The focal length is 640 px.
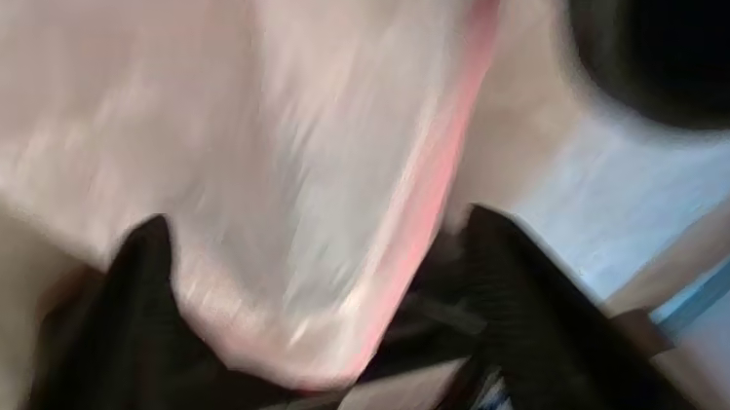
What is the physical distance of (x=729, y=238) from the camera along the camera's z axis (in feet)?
3.789

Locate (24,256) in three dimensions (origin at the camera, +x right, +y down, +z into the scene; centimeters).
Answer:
(-31.9, 4.7, 55.3)

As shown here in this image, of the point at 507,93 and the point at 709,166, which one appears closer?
the point at 507,93

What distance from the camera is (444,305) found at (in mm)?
438

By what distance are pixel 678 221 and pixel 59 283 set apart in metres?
0.911

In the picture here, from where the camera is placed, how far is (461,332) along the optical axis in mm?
445

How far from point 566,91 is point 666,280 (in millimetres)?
610

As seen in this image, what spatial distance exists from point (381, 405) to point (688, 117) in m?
0.276

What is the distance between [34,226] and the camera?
0.532 meters

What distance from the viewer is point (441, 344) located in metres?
0.437

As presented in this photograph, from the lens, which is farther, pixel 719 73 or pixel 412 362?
pixel 412 362

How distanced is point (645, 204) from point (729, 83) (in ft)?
2.574

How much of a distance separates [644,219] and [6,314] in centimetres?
89.9

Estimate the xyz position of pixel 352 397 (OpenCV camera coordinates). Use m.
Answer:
(-0.010, 0.129, 0.422)

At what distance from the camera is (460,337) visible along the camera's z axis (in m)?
0.445

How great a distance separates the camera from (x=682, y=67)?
0.274 metres

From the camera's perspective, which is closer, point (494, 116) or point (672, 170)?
point (494, 116)

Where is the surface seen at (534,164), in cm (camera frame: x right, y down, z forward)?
(20.5, -4.9, 84.4)

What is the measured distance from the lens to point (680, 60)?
277 mm

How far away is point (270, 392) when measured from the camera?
0.398m

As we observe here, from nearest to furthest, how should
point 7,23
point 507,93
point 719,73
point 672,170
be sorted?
point 719,73 → point 7,23 → point 507,93 → point 672,170

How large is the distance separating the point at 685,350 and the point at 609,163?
57.4cm

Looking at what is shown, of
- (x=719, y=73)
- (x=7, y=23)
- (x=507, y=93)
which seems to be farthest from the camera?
(x=507, y=93)
